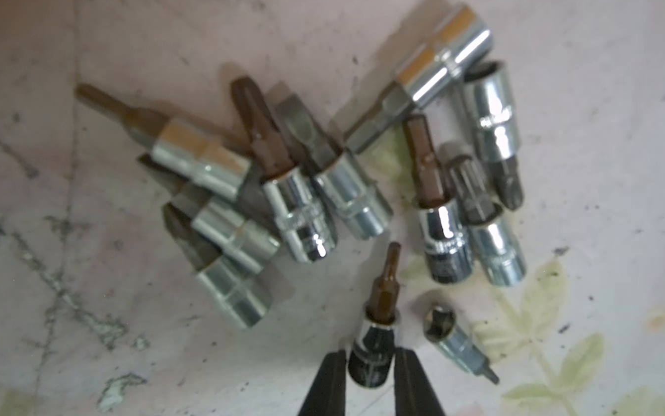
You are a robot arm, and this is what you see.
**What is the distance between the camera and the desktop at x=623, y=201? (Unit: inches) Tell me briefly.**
Around 3.2 in.

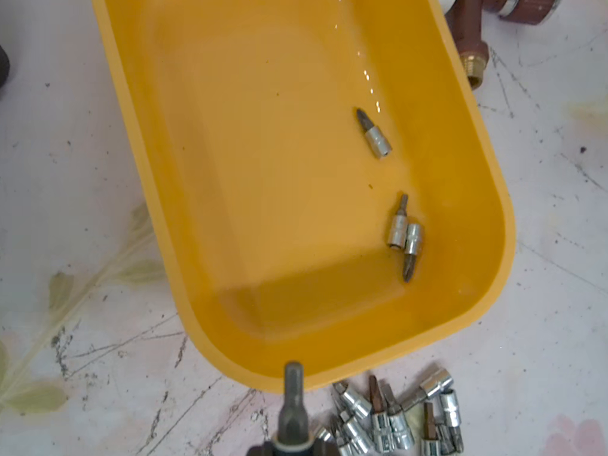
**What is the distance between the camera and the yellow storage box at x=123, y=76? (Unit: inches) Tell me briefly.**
Around 6.8 in.

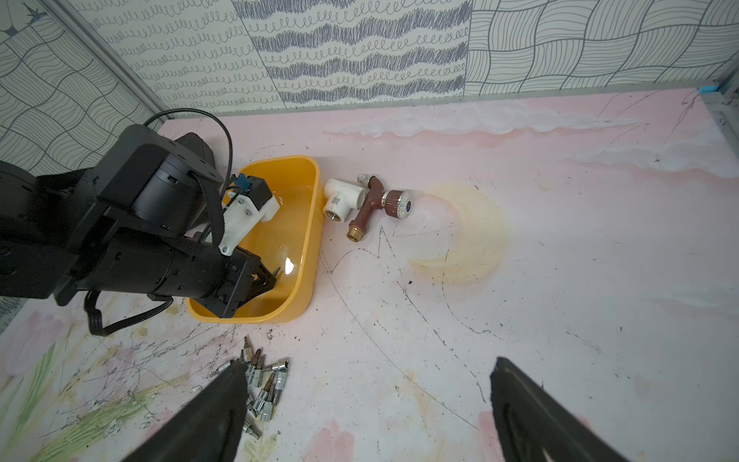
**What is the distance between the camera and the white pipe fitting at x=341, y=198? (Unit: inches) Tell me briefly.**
Around 15.6 in.

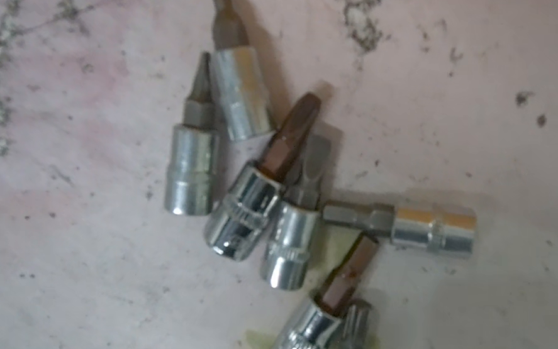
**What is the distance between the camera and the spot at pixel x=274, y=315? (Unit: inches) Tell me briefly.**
Around 4.3 in.

